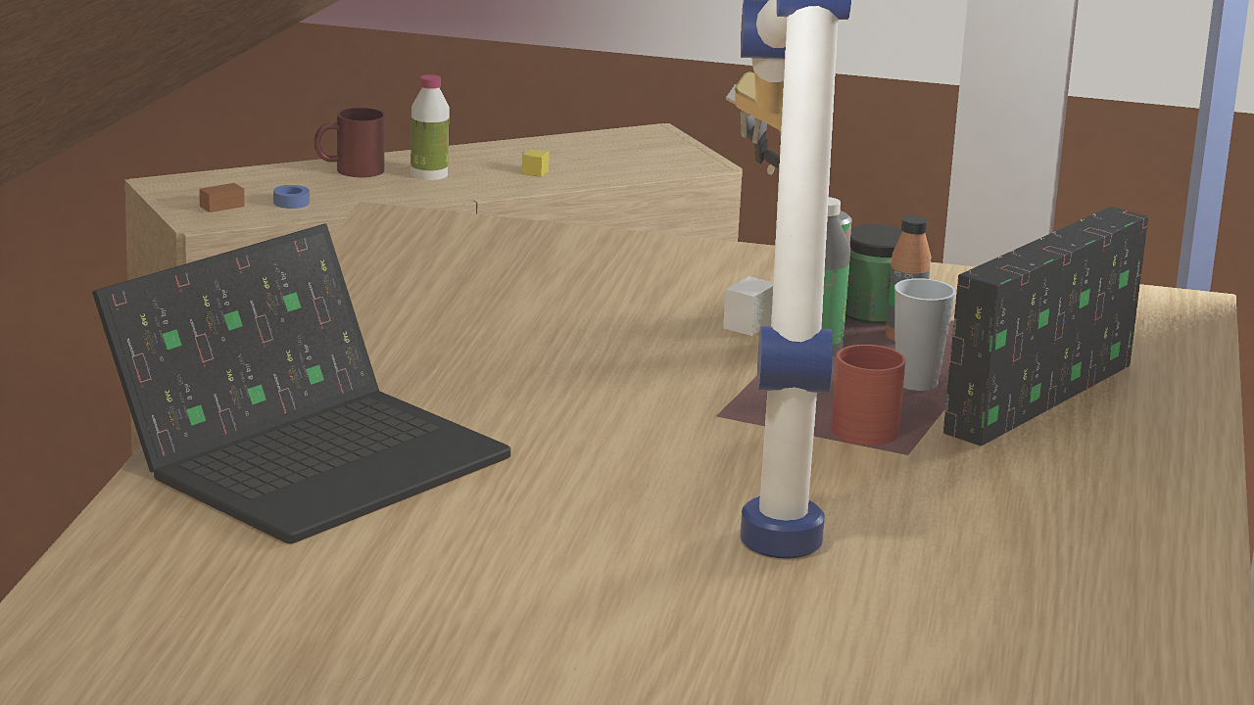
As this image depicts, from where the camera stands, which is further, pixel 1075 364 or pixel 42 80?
pixel 42 80

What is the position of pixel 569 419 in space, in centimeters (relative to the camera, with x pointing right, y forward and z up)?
(-6.2, 294.5, -7.3)

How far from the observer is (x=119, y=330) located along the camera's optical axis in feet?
9.017

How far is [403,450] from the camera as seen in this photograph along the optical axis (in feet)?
9.250

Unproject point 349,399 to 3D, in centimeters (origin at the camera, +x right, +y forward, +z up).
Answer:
(-30.1, 293.7, -5.0)

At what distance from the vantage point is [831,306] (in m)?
3.122

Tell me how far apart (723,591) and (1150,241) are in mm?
4036

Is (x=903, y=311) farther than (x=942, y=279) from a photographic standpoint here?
No

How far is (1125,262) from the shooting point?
308.0 centimetres

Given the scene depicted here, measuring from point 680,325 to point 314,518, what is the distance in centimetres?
69.8

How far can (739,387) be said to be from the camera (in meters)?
3.052

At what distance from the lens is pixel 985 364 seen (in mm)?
2896

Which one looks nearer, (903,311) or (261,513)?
(261,513)

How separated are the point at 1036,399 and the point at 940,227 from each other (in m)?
3.471

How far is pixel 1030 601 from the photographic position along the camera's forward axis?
2590 millimetres

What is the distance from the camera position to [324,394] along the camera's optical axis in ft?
9.562

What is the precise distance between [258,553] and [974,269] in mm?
832
